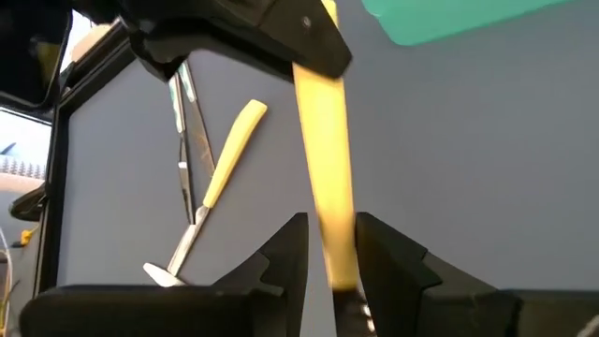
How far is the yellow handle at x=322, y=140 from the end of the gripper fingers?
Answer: About 1.2 in from the yellow handle at x=322, y=140.
